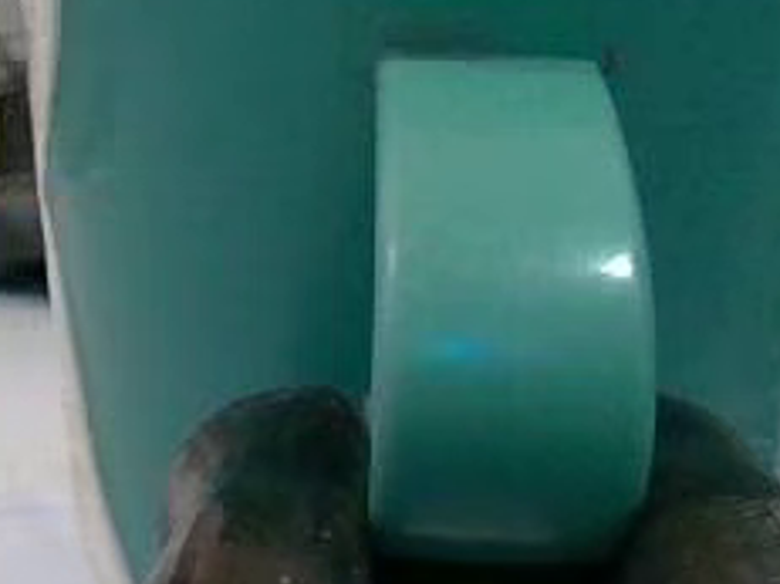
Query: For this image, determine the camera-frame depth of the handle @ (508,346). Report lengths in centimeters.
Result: 7.5
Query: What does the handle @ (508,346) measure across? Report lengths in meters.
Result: 0.015
